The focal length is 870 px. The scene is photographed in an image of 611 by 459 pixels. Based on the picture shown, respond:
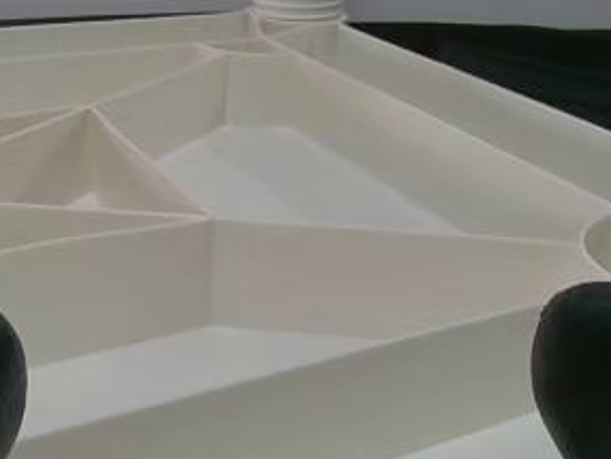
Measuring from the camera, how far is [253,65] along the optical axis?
0.365 m

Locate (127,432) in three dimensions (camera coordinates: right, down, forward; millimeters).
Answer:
(-29, 32, 135)

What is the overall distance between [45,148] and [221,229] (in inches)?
3.04

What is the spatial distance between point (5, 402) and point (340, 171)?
0.239 meters

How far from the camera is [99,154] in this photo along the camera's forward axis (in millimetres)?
276

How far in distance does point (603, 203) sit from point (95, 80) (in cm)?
19.2

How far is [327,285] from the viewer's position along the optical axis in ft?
0.705

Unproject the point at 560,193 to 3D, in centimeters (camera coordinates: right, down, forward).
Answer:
(7.4, -1.0, 26.6)

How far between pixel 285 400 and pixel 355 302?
61 millimetres

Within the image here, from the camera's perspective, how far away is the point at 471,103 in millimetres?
343

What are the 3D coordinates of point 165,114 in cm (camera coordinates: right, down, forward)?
(-5.4, -4.4, 32.8)

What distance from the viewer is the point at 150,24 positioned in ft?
1.246

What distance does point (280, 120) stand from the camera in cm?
36.3

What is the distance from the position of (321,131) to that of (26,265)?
0.179 metres

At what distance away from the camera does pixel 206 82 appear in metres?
0.350

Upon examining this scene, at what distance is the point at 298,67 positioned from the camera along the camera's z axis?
14.60 inches

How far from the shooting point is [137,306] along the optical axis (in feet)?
0.684
